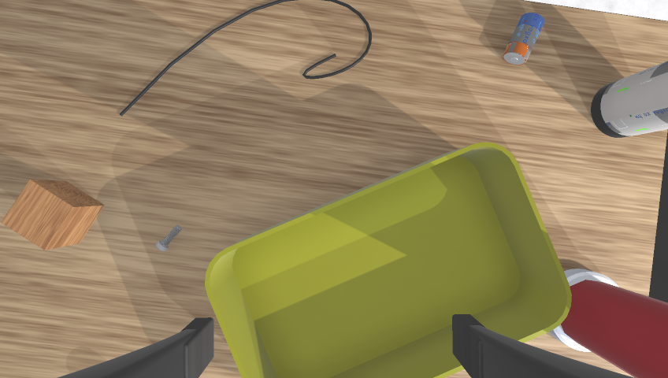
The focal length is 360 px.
Operator: What's the z-distance of the bin at x=392, y=274 from the camera?
Robot: It's about 411 millimetres away.
Operator: in gripper-cam coordinates, is the bolt at x=168, y=239 an up move or a down move?
Robot: Up, toward the bolt at x=168, y=239.
Operator: Please report the left/right offset of the bolt at x=168, y=239 from the gripper.
Robot: Roughly 183 millimetres to the left.
